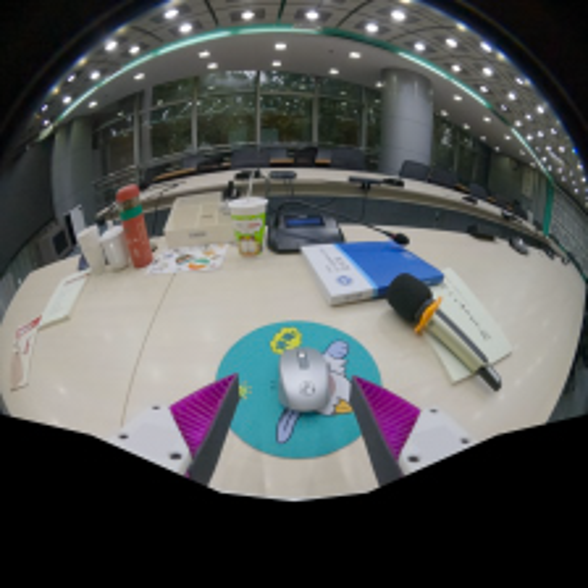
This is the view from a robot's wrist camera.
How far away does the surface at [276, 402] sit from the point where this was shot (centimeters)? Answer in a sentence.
The surface at [276, 402] lies at roughly 25.9 cm from the camera.
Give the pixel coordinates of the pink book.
I can't see the pink book here.
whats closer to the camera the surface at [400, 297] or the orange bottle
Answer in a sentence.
Between the surface at [400, 297] and the orange bottle, the one closer to the camera is the surface at [400, 297].
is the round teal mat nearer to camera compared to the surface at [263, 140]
yes
